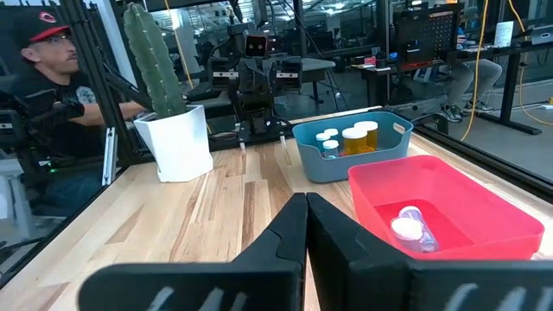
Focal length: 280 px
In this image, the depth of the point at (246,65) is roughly 21.7 inches.
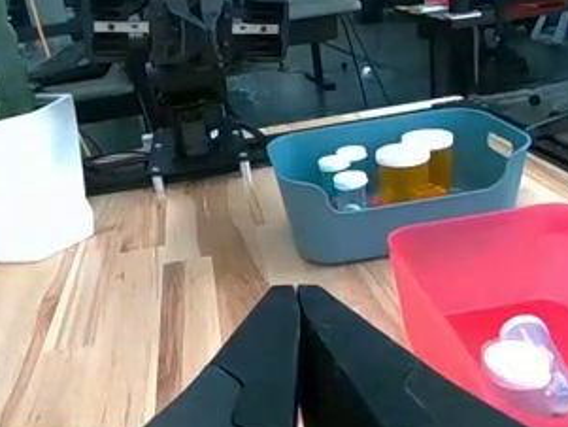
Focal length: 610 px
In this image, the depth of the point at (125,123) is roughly 43.1 inches.
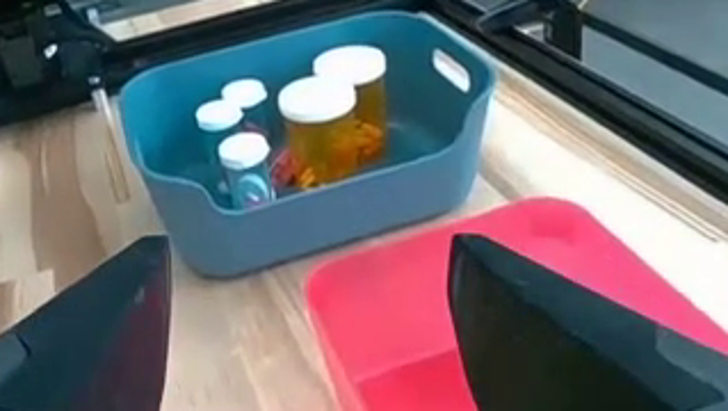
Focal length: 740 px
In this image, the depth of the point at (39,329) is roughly 2.8 inches.
